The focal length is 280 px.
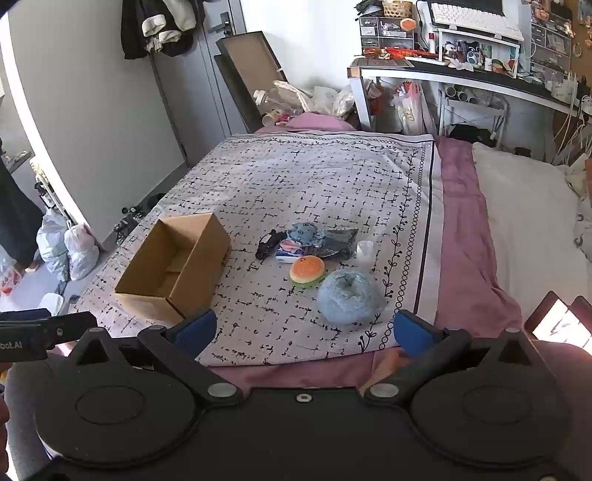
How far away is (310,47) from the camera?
1094mm

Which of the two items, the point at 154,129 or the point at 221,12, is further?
the point at 154,129

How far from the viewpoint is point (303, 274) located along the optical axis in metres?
0.442

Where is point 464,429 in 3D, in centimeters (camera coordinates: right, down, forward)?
(3.0, 3.5, 3.6)

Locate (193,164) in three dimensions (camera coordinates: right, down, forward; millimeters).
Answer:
(-843, -610, 1938)

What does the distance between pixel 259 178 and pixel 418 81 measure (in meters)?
0.817

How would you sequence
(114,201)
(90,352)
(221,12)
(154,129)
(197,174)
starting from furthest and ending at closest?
(154,129) → (114,201) → (221,12) → (197,174) → (90,352)

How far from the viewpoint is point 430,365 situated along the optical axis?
2.39 inches

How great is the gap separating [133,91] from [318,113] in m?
1.280

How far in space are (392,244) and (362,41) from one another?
913mm

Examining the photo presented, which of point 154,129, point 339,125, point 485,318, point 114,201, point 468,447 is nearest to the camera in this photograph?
point 468,447

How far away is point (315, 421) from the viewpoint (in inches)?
1.79

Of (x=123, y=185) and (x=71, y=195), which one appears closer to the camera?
(x=71, y=195)

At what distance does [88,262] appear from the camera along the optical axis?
1276 mm

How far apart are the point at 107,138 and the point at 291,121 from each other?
116.9 centimetres

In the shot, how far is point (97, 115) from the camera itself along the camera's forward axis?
1.139 m

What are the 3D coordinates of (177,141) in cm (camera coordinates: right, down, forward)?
(-94.9, -77.0, 181.3)

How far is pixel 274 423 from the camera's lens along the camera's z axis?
1.77 inches

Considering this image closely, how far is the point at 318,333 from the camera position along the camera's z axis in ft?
1.293

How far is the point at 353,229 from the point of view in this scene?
0.508 metres

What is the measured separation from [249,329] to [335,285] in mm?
153

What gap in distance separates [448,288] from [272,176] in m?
0.537

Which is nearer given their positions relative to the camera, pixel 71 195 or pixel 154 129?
pixel 71 195
